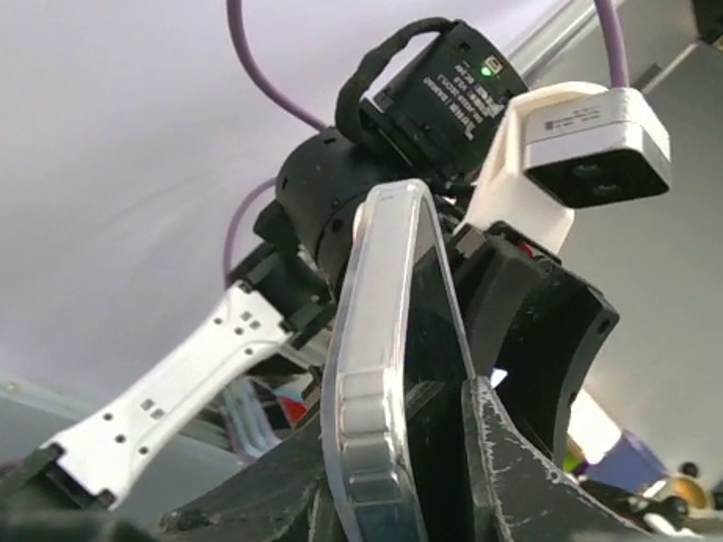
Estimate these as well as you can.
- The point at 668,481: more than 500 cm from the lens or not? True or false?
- False.
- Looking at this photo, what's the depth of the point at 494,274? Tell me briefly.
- Approximately 20.4 cm.
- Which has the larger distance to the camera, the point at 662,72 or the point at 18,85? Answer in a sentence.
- I think the point at 662,72.
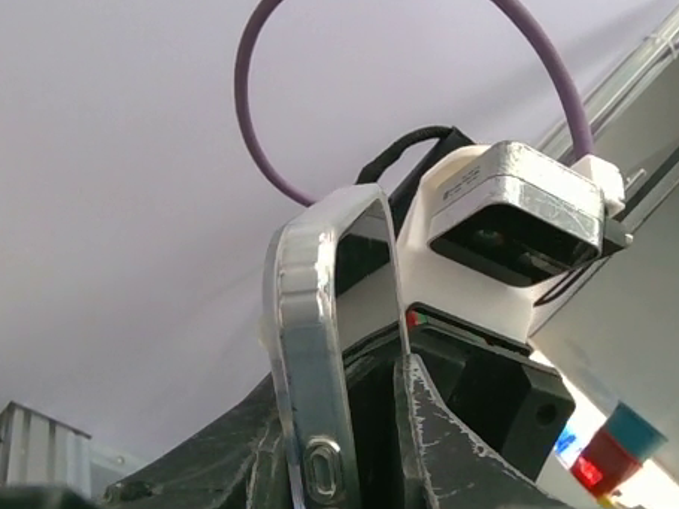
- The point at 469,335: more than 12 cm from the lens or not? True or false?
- True.
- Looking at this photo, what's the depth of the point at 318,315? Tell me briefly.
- Approximately 9.4 cm.
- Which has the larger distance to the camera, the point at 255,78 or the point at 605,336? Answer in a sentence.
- I think the point at 605,336.
